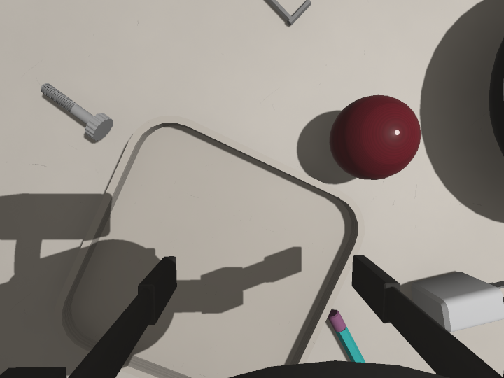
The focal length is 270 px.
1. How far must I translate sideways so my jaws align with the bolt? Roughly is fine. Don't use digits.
left by eleven centimetres
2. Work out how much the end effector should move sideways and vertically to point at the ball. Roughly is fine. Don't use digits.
right by six centimetres, up by eight centimetres
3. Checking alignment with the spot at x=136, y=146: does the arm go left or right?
left
